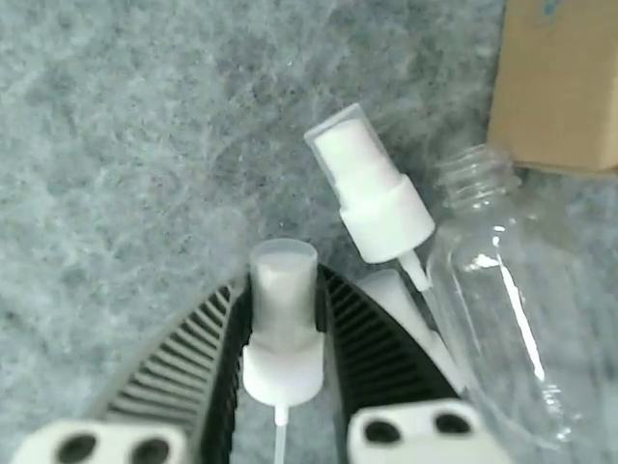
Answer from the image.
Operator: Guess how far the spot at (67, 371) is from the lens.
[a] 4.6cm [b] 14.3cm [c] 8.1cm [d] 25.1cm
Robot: b
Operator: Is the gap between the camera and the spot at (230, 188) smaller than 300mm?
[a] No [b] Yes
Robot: b
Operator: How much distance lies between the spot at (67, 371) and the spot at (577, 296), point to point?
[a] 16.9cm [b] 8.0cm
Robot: a
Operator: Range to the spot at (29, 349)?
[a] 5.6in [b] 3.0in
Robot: a
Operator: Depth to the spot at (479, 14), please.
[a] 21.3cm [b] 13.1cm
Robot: b
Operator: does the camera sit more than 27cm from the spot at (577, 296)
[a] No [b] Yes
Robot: a
